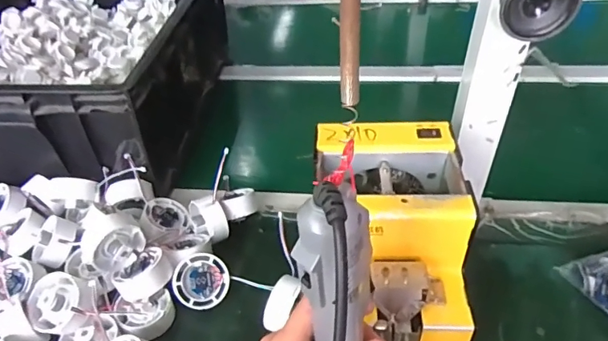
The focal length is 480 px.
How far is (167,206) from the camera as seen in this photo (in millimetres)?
546

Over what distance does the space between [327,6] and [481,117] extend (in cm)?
76.8

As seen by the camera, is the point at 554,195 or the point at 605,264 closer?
the point at 605,264

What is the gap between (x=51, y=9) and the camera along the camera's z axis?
0.781 meters

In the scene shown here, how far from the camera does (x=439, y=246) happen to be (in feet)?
1.244

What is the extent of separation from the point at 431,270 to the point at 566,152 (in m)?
0.425

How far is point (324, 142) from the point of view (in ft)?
1.437

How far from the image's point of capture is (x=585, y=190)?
0.707m

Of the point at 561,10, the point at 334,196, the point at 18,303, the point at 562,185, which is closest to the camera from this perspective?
the point at 334,196

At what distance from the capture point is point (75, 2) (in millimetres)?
830

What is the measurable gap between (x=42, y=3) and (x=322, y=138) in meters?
0.615

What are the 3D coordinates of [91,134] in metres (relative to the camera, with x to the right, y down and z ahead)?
(-0.239, -0.040, 0.528)

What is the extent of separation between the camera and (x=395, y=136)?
439 mm

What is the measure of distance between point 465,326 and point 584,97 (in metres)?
0.465

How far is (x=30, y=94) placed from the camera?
501mm

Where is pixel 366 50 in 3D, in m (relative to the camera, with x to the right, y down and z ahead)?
(0.162, -0.311, 1.273)

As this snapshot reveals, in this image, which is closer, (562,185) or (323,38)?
(562,185)

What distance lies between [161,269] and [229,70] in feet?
1.668

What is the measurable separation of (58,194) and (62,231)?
5.6 cm

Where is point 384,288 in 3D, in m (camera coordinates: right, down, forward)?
(0.063, 0.093, 0.372)

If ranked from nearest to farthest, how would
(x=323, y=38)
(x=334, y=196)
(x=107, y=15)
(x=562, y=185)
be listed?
1. (x=334, y=196)
2. (x=562, y=185)
3. (x=107, y=15)
4. (x=323, y=38)

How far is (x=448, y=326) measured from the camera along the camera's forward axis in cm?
36.2

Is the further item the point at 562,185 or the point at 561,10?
the point at 562,185
